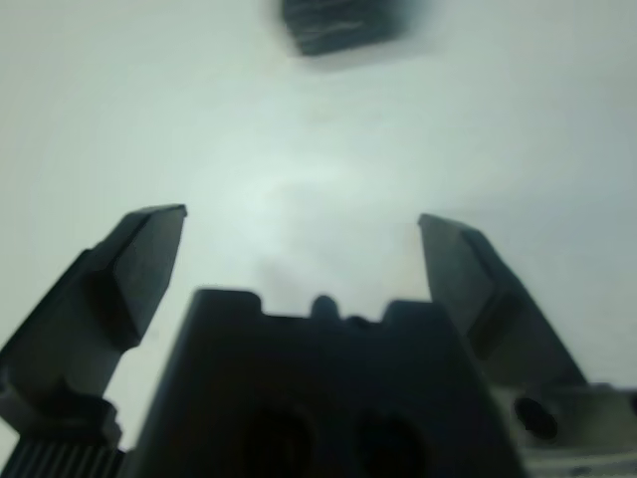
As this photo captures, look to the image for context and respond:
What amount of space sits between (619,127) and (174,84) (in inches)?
9.03

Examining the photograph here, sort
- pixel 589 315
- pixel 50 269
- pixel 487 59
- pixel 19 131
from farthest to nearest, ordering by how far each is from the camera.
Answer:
1. pixel 19 131
2. pixel 50 269
3. pixel 487 59
4. pixel 589 315

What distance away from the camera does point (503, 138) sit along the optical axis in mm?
117

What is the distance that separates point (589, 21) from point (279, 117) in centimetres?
13.9

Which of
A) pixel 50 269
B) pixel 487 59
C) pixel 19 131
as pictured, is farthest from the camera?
pixel 19 131

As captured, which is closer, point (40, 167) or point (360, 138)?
point (360, 138)

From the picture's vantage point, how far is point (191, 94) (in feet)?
0.61

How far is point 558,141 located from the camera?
0.359 ft

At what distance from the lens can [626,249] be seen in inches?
3.81

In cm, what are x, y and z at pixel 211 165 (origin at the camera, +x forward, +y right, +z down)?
(17.2, -5.4, -4.4)

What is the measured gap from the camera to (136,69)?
0.21 metres

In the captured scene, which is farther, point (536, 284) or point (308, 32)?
point (308, 32)

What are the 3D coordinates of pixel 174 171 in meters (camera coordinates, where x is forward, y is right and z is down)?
(0.182, -0.080, -0.043)

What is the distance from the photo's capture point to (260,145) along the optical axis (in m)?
0.16

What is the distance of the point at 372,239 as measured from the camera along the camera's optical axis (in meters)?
0.13

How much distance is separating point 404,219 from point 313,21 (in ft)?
0.33

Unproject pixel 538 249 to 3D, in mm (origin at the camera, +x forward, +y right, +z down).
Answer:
(107, 86, 3)

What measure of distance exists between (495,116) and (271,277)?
0.395ft

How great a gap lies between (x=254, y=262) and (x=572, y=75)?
15.7 cm

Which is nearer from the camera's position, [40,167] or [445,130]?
[445,130]

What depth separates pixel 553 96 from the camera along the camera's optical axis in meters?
0.11

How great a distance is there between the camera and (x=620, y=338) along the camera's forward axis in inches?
3.69
